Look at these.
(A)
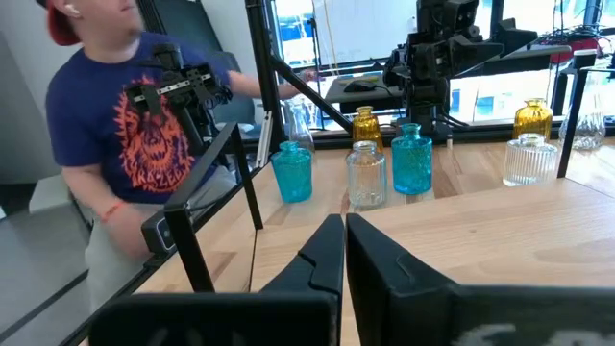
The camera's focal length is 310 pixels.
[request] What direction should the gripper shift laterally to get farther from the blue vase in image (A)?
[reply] left
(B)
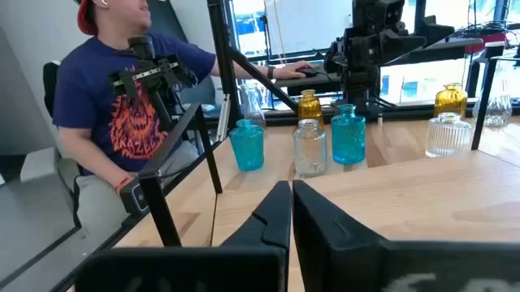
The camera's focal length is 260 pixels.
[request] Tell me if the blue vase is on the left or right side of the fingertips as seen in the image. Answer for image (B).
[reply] right
